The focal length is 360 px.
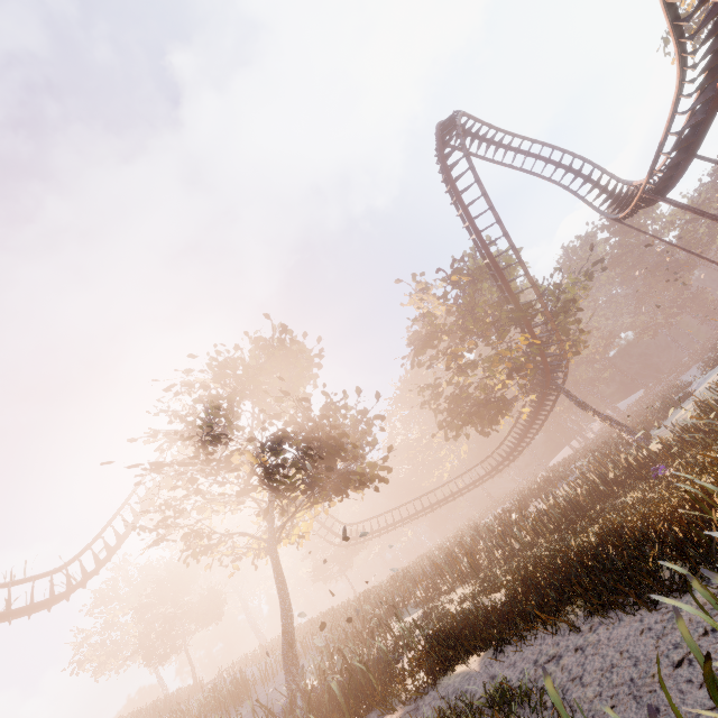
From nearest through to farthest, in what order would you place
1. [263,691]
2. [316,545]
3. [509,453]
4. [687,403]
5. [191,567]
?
[263,691] → [687,403] → [509,453] → [191,567] → [316,545]

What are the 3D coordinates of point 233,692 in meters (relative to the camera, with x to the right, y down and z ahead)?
(-6.64, 17.72, 19.06)

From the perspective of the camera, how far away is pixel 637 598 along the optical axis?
17.5ft

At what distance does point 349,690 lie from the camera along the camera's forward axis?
364 inches

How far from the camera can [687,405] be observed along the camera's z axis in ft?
93.8

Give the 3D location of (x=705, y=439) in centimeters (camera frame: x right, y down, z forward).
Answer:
(1358, 315, 1409)

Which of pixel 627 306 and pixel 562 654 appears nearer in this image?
pixel 562 654

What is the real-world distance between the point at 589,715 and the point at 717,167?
91.8 meters

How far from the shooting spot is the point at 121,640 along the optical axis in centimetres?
4419

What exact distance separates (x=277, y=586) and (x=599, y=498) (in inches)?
580

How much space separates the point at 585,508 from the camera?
15.4m

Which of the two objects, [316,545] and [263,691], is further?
[316,545]

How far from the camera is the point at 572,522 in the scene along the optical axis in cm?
1488

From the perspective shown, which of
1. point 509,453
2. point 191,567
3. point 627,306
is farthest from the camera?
point 627,306

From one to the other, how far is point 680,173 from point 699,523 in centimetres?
1734

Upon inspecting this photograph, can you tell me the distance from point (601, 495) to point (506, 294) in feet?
41.8

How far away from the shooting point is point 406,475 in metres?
60.9

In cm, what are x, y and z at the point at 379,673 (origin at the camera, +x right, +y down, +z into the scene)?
(63, 953, 1088)

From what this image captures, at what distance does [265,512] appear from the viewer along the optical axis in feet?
45.3

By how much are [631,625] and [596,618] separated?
3.41 feet

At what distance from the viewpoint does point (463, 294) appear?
1156 inches

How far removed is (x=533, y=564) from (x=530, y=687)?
711cm

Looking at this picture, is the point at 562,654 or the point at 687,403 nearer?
the point at 562,654
